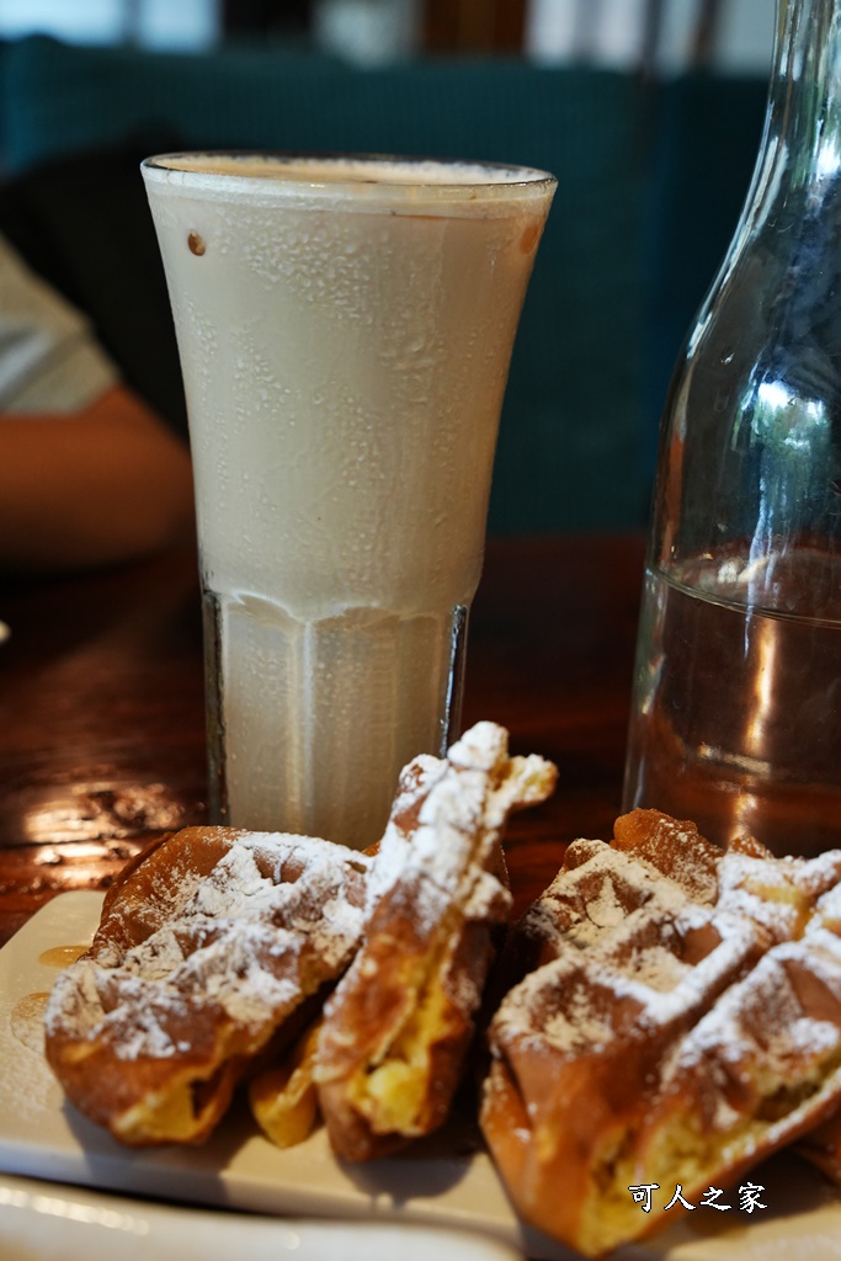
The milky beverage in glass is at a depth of 41.0 cm.
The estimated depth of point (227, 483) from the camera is 42.6 cm.
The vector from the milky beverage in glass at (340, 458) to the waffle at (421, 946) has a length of 12.6 cm.
